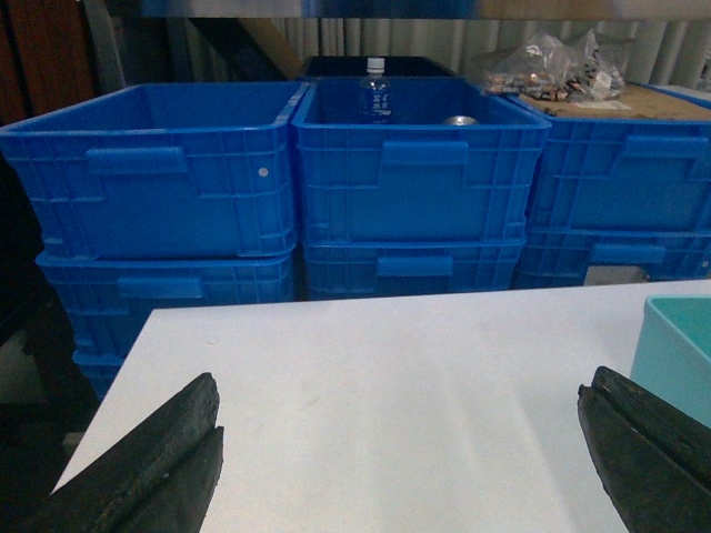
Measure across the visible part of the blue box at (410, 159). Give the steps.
Actual span: about 29.4 cm
Edge pixels: (301, 161), (536, 157)
Apparent span = sqrt((536 - 301)^2 + (161 - 157)^2) = 235 px
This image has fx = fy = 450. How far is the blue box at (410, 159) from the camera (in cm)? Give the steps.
Depth = focal length * actual span / apparent span = 450 * 29.4 / 235 = 56.3 cm
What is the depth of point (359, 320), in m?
0.55
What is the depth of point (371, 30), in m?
1.86
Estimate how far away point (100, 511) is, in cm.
6.3
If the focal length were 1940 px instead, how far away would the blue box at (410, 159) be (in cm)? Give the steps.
Depth = focal length * actual span / apparent span = 1940 * 29.4 / 235 = 242.7 cm
